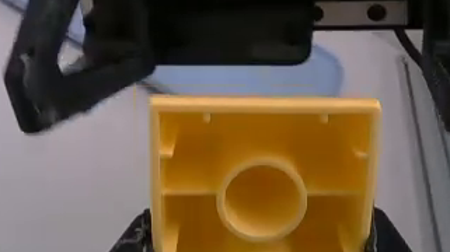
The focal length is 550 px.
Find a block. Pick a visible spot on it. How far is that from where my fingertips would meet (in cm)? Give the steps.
Where the fingertips would meet: at (240, 245), depth ≈ 9.5 cm
Block: at (264, 181), depth ≈ 8.2 cm
Forward = object depth - fingertip depth = 8.2 - 9.5 = -1.3 cm
Right of the fingertips ≈ 0.3 cm
Down from the fingertips ≈ -1.4 cm
Straight-line distance = sqrt(forward^2 + right^2 + down^2) = sqrt((-1.3)^2 + 0.3^2 + (-1.4)^2) = 1.9 cm
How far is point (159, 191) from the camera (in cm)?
7.8
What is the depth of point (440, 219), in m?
0.563
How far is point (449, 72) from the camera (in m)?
0.102
